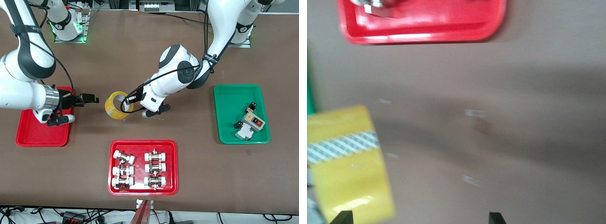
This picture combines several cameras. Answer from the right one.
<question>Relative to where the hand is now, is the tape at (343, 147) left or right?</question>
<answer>Left</answer>
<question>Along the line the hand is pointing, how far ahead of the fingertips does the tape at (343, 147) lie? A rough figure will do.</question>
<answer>8cm</answer>
